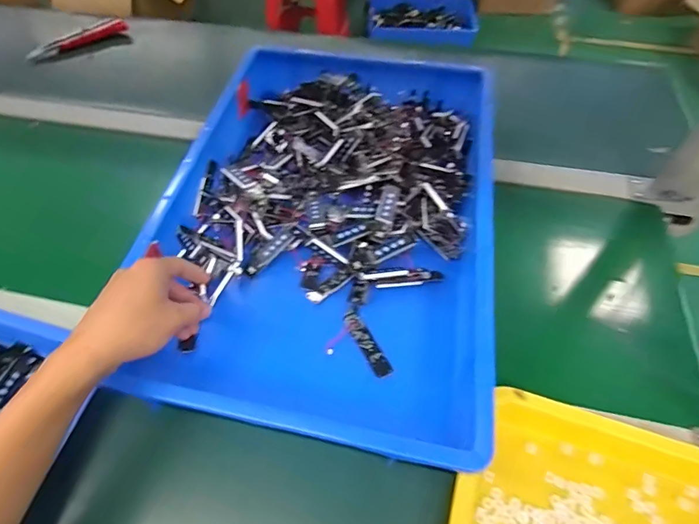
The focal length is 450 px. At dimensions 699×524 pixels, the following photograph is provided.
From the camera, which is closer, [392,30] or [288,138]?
[288,138]

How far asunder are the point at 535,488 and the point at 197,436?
0.336m

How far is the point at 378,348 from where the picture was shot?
1.528 feet

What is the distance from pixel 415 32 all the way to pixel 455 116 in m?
1.844

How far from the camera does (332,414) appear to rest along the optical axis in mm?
432

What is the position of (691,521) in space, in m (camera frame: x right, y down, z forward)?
(0.279, 0.213, 0.391)

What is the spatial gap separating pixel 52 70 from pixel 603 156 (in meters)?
1.116

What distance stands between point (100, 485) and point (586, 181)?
0.712m

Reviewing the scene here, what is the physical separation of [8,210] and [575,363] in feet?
3.152

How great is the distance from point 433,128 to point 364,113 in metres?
0.101

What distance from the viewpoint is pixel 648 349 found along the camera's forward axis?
0.772 m

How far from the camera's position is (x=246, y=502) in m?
0.482

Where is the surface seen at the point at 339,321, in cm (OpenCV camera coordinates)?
(-1.2, 6.4, 48.2)

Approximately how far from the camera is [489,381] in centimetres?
38.3

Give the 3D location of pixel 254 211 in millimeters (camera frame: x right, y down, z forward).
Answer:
(-118, -62, 539)

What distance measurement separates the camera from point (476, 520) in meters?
0.381

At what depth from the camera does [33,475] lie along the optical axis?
287 millimetres

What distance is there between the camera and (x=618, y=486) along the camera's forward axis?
0.407 meters

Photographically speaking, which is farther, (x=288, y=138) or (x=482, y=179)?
(x=288, y=138)

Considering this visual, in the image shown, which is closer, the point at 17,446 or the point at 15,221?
the point at 17,446

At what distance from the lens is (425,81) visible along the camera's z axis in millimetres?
683

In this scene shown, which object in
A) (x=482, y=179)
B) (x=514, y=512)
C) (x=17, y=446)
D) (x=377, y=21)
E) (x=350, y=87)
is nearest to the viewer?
(x=17, y=446)

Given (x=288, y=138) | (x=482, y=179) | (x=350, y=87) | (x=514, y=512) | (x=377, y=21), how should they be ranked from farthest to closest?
1. (x=377, y=21)
2. (x=350, y=87)
3. (x=288, y=138)
4. (x=482, y=179)
5. (x=514, y=512)
